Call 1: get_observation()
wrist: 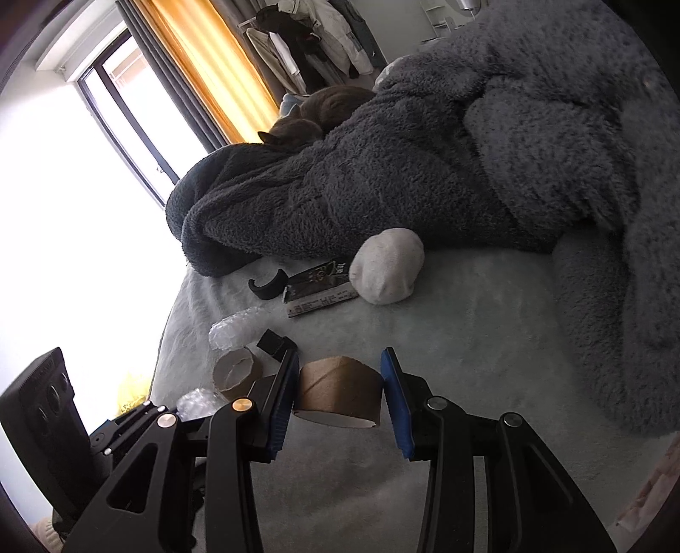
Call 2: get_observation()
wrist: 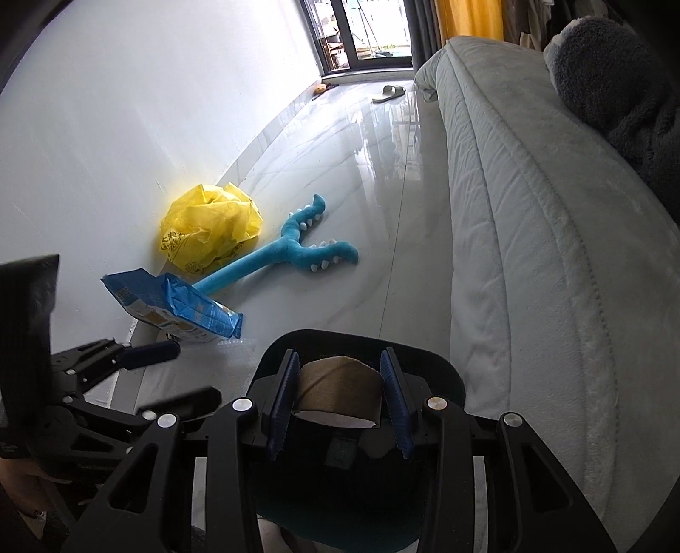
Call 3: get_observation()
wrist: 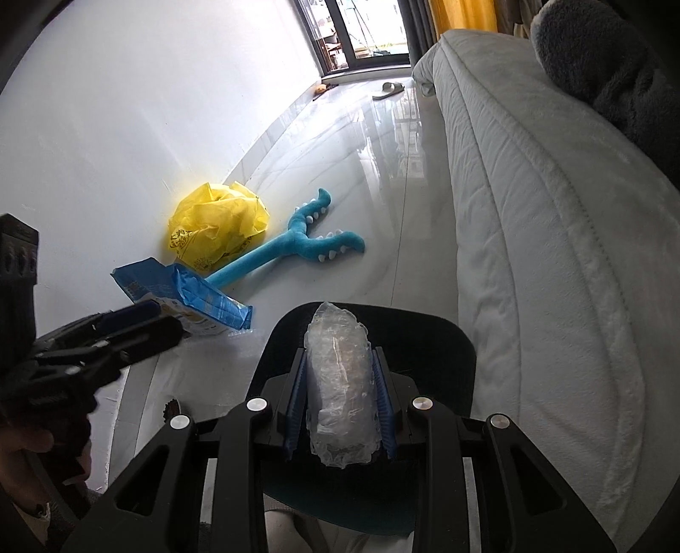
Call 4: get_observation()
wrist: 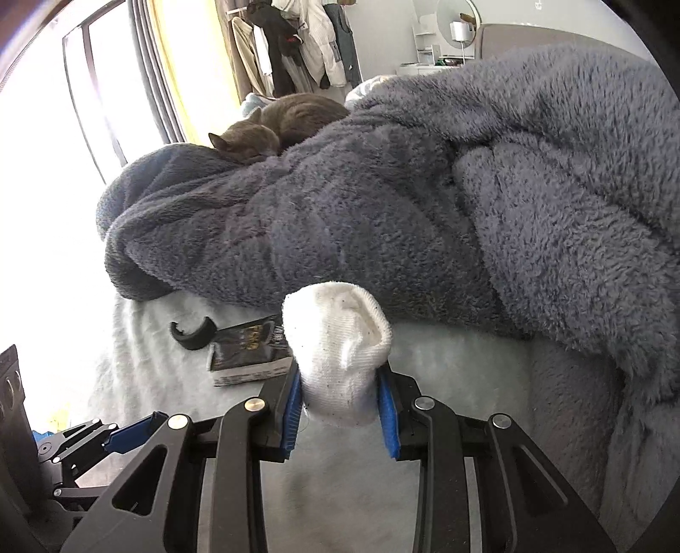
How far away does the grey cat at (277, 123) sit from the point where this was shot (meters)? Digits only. 0.397
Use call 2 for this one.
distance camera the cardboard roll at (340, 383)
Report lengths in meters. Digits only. 0.093
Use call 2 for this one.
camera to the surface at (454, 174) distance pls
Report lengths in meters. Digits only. 0.369
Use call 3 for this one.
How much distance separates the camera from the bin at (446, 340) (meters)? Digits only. 0.233
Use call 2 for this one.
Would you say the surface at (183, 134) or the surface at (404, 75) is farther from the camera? surface at (404, 75)
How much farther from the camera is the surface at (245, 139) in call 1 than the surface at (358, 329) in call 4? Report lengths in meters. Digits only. 1.507
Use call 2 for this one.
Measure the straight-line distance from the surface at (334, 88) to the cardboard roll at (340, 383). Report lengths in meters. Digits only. 2.024
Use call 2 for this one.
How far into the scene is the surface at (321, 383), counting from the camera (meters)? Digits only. 0.093
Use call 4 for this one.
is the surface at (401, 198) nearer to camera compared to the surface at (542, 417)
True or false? False.
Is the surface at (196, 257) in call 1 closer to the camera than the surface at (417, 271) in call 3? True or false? True.
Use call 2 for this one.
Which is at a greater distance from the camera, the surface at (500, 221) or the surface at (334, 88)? surface at (334, 88)
